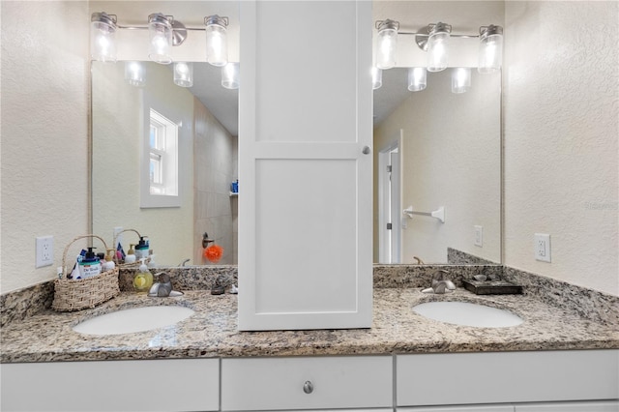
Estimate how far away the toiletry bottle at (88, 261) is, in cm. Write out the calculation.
Opposite edges: (90, 247), (90, 277)
True span ≈ 12.7 cm
Apparent span = 277 - 247 = 30 px
Focal length ≈ 300 px
Distance = focal length · true span / apparent span = 300 · 12.7 / 30 = 127.0 cm
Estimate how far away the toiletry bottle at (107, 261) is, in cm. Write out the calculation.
Opposite edges: (107, 249), (109, 270)
True span ≈ 9.7 cm
Apparent span = √((109 - 107)² + (270 - 249)²) = 21 px
Distance = focal length · true span / apparent span = 300 · 9.7 / 21 = 138.6 cm
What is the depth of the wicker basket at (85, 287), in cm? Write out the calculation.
Opposite edges: (86, 234), (86, 309)
True span ≈ 29.5 cm
Apparent span = 309 - 234 = 75 px
Distance = focal length · true span / apparent span = 300 · 29.5 / 75 = 118.0 cm
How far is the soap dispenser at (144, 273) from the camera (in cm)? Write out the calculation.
Opposite edges: (146, 259), (135, 289)
True span ≈ 14.9 cm
Apparent span = √((146 - 135)² + (289 - 259)²) = 32 px
Distance = focal length · true span / apparent span = 300 · 14.9 / 32 = 139.7 cm
